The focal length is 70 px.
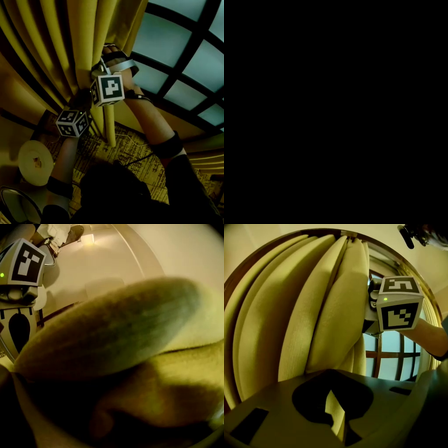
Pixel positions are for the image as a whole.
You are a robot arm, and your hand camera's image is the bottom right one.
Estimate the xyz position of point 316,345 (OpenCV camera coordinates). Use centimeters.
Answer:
(-2.7, 1.3, 9.2)

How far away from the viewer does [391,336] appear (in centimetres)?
42.2

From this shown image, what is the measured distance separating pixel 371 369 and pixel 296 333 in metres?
0.444

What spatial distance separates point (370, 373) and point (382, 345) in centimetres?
19.4

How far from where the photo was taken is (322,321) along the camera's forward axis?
9.4cm

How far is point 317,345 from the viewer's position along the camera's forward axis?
0.302ft

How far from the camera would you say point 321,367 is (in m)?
0.094

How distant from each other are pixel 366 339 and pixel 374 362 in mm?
152

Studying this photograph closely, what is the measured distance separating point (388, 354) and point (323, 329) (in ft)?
1.649

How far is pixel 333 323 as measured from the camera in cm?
9.6

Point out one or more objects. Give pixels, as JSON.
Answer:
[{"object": "curtain", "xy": [323, 312]}]

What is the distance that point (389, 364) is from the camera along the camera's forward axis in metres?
0.392

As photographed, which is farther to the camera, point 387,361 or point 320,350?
point 387,361

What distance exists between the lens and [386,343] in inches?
15.98

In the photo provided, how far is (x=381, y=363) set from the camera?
1.251ft

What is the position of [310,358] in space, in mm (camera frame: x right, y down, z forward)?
(-35, 32, 89)
